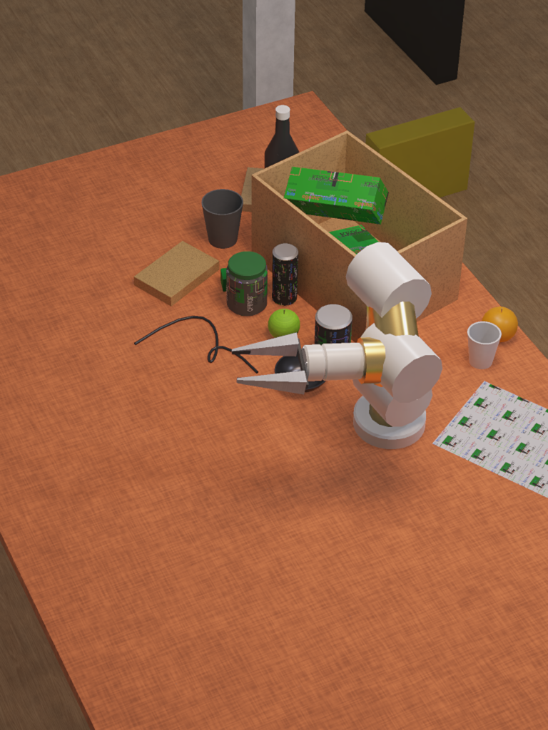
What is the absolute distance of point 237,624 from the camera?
9.518 feet

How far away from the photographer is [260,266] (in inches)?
134.63

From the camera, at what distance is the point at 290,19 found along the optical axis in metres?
4.53

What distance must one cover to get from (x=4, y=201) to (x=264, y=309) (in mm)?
692

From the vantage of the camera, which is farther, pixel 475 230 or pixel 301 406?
pixel 475 230

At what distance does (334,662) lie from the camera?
2844 millimetres

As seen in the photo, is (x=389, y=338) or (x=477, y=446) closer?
(x=389, y=338)

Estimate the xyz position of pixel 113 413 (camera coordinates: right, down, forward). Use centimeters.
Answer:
(-31.5, 9.6, 327.0)

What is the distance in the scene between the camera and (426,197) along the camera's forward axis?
11.303ft

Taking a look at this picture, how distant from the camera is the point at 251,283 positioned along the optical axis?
11.191 feet

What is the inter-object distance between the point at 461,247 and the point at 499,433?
420mm

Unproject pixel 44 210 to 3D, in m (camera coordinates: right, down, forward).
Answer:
(-0.514, -0.346, 3.729)

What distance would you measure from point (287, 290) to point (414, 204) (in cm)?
32.3

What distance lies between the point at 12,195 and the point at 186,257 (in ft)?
1.55

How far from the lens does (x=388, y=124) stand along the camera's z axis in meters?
5.59

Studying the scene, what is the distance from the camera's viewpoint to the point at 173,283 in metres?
3.51

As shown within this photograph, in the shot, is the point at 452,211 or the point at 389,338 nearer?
the point at 389,338
